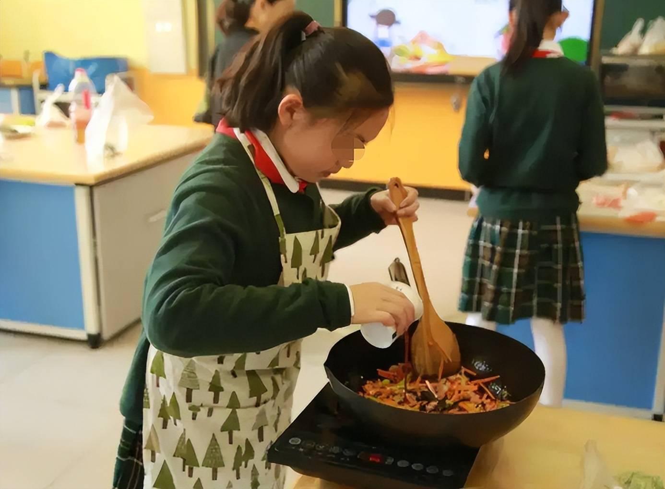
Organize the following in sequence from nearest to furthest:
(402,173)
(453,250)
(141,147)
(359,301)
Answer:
(359,301), (141,147), (453,250), (402,173)

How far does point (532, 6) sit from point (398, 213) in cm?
95

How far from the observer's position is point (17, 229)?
2.42 metres

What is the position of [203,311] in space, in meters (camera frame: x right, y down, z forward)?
(-0.13, 0.07, 0.74)

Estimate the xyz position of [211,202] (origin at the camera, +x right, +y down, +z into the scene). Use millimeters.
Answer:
(-141, -49, 836)

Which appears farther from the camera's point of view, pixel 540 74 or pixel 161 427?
pixel 540 74

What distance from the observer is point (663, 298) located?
1953mm

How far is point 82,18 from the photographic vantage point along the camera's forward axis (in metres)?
4.79

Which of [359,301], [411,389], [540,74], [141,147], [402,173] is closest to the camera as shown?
[359,301]

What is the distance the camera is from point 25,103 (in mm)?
4688

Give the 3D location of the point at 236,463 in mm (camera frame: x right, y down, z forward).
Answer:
(-139, 317, 1036)

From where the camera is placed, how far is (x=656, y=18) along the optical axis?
3.62m

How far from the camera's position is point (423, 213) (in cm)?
409

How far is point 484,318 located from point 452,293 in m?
1.05

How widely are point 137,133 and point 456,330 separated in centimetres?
217

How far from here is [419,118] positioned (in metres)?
4.32

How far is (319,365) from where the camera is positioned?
2361 millimetres

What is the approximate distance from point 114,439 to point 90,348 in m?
0.58

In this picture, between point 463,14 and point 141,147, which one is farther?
point 463,14

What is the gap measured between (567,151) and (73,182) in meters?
1.50

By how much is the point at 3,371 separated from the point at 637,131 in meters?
2.81

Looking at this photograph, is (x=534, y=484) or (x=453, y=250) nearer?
(x=534, y=484)

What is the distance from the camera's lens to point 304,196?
1.00 metres
